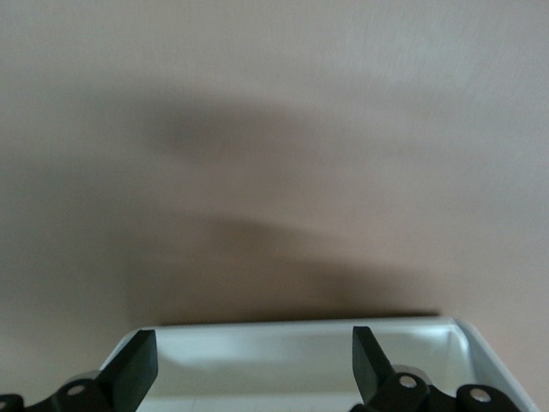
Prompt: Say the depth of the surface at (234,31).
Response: It's 20.5 cm away.

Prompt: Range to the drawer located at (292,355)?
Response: It's 26.2 cm away.

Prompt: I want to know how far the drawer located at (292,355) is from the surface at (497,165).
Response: About 20.4 cm, straight-line.

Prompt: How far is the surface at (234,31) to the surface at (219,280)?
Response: My estimate is 17.9 cm.

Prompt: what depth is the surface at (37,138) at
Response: Looks like 23.5 cm.

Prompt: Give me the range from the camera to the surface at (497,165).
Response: Depth: 22.4 cm.

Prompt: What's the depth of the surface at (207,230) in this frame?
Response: Somewhere near 25.2 cm.

